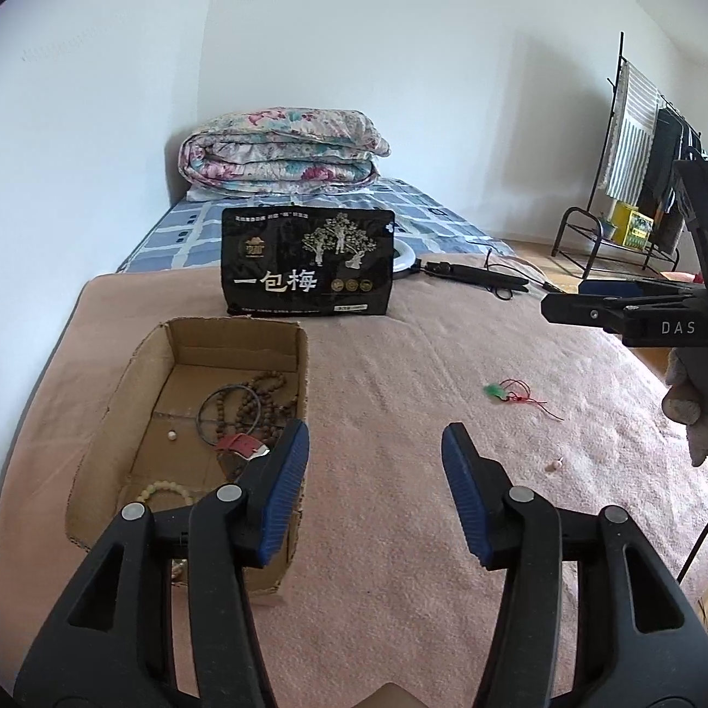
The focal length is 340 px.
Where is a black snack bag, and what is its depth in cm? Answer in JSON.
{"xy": [285, 259], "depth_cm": 42.8}
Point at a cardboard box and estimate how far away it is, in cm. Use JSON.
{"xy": [188, 357], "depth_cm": 34.7}
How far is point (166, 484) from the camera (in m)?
0.23
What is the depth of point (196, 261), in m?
0.60
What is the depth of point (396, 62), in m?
1.22
